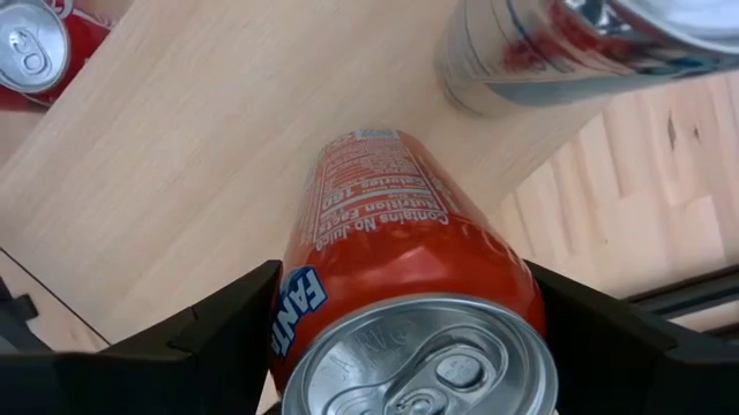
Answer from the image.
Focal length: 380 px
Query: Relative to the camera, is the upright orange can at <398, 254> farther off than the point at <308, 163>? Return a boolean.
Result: False
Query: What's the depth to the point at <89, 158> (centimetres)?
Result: 19.2 cm
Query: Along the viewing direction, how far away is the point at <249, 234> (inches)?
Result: 7.7 in
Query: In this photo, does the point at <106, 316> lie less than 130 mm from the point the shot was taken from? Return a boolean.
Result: False
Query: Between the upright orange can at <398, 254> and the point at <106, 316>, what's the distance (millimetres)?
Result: 214 mm
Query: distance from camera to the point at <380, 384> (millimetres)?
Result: 75 mm
